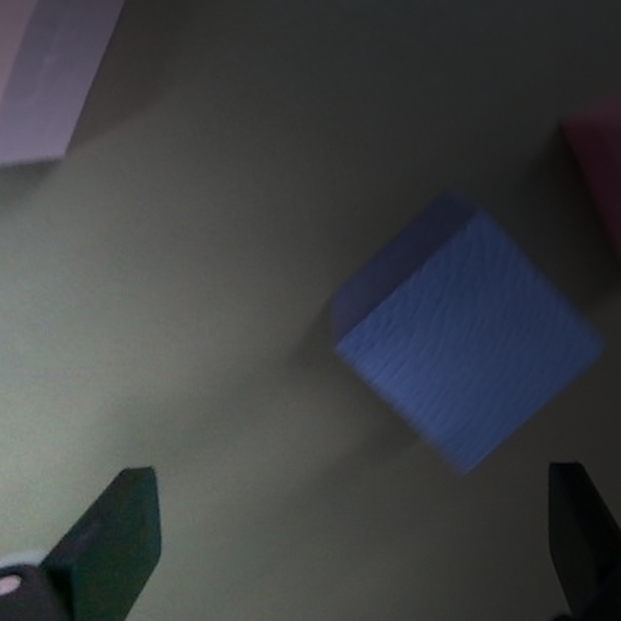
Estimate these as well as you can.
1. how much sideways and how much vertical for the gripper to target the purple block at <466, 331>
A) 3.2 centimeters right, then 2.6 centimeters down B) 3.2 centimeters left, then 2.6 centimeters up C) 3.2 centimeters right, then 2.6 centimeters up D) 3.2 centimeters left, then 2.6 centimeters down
C
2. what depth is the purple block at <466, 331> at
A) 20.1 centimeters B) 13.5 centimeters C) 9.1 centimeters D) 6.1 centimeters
A
